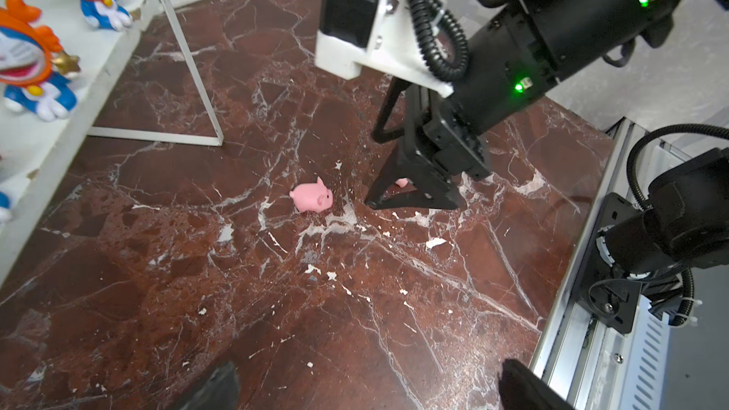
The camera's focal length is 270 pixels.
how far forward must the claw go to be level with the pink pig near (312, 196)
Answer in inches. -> 9.0 inches in the pointing direction.
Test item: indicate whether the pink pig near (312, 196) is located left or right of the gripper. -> From what I can see, left.
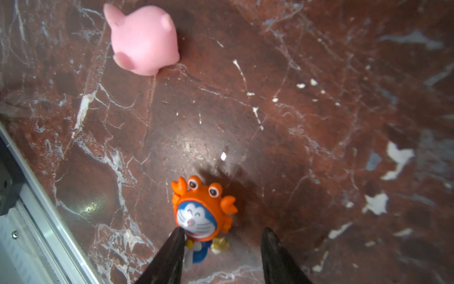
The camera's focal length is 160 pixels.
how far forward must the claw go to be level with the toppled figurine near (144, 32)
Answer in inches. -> 1.8 inches in the pointing direction.
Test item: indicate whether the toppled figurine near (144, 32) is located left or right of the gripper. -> From what I can see, left.
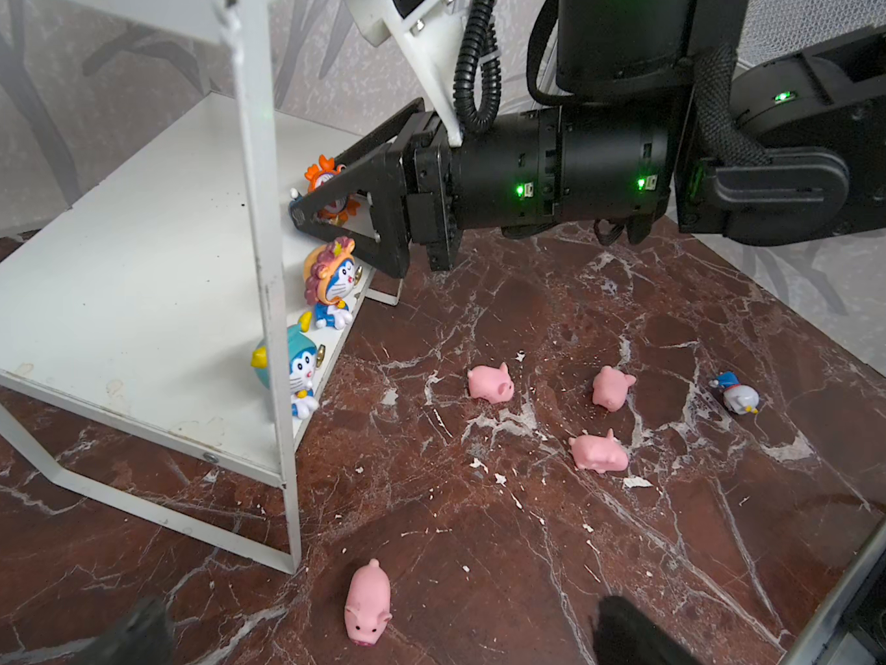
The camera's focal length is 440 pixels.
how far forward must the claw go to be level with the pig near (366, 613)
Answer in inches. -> 5.4 inches in the pointing direction.
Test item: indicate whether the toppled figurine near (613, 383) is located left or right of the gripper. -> From what I can see, right.
